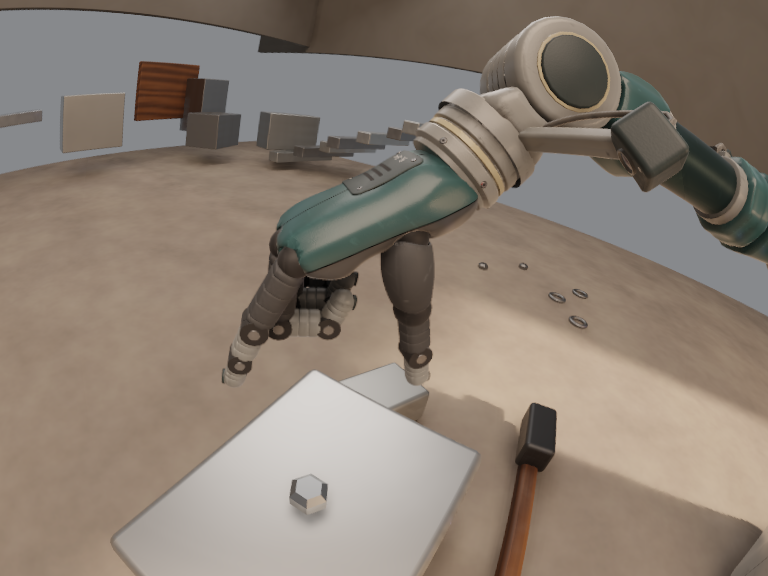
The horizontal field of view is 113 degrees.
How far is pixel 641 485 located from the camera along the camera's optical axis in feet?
1.654

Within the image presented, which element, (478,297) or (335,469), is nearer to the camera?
(335,469)

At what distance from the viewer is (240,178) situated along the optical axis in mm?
1825

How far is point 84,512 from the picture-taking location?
1.015 ft

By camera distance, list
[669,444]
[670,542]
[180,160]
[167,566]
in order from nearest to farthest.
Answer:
1. [167,566]
2. [670,542]
3. [669,444]
4. [180,160]

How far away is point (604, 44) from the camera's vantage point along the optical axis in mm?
162

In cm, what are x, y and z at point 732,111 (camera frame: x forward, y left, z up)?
(155.9, -218.1, 110.5)

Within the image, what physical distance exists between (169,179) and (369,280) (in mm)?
1264

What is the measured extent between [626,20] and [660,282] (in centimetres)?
166.7

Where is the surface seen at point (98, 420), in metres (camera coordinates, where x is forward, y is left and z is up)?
(0.435, 0.413, -0.192)

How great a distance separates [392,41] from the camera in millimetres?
2508

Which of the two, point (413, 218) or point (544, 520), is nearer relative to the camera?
point (413, 218)

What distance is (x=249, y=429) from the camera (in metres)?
0.349

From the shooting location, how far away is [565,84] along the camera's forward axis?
16.5 cm

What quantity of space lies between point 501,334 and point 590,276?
83.9cm

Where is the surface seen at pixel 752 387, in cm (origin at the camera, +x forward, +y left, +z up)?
(85.6, -123.2, -33.3)

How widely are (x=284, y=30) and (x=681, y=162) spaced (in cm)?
323.1

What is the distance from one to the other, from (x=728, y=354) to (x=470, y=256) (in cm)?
110.6

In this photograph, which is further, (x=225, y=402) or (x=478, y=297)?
(x=478, y=297)

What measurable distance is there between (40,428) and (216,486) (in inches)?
14.21

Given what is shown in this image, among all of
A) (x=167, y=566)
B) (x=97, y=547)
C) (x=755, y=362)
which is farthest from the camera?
(x=755, y=362)

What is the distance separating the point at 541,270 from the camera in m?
1.400

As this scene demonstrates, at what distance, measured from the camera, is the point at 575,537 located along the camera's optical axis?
41.5 centimetres
